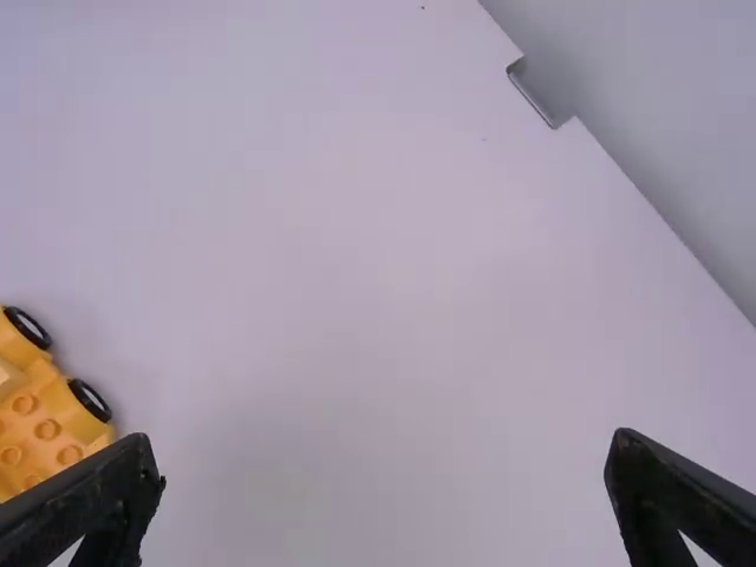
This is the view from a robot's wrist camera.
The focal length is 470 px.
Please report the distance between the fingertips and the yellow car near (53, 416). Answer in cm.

19.4 centimeters.

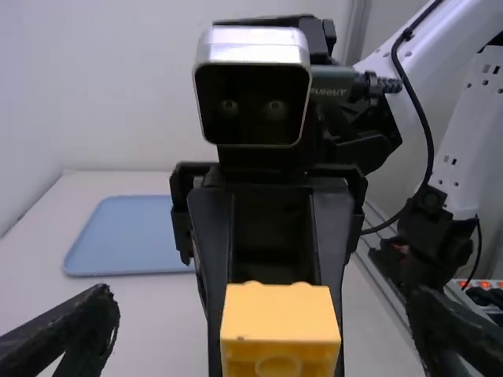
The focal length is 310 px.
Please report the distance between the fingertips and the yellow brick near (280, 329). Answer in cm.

1.5 centimeters.

